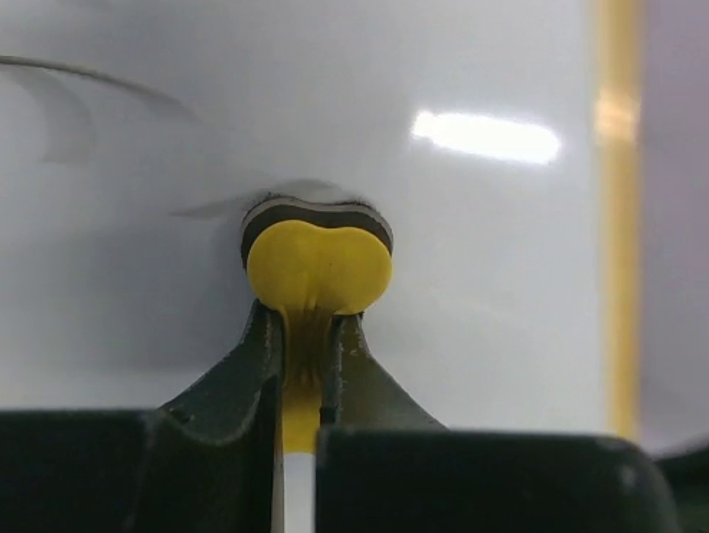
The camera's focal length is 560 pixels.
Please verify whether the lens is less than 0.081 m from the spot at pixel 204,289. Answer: No.
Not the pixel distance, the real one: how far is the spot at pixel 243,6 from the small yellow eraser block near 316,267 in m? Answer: 0.058 m.
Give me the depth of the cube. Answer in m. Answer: This photo doesn't show any cube.
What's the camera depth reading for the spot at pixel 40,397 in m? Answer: 0.159 m.
